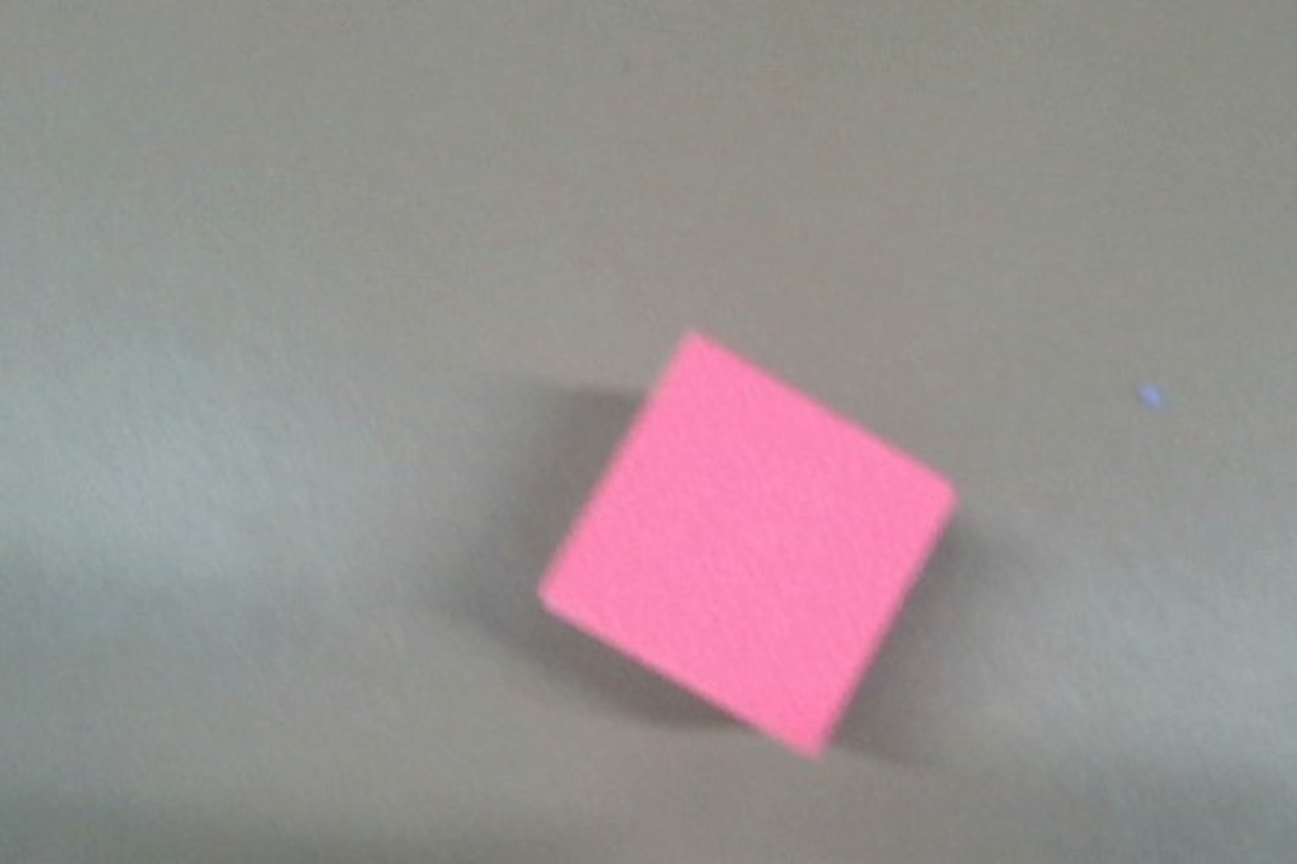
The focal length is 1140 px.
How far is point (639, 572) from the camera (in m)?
0.213
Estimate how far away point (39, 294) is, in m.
0.265
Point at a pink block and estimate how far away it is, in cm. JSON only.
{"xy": [748, 549], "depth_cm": 21.5}
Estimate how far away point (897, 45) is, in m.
0.286
